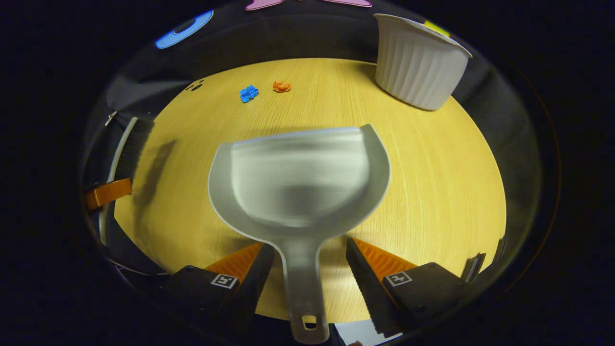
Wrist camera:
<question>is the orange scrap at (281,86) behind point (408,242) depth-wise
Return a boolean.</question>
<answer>True</answer>
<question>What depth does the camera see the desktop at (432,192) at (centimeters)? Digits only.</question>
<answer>16.0</answer>
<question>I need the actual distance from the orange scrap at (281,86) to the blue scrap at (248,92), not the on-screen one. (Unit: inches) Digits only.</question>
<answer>2.9</answer>
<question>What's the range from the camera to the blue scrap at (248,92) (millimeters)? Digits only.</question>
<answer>267</answer>
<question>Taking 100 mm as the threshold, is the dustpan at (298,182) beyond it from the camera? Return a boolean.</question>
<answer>True</answer>
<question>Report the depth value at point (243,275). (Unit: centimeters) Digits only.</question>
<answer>7.9</answer>
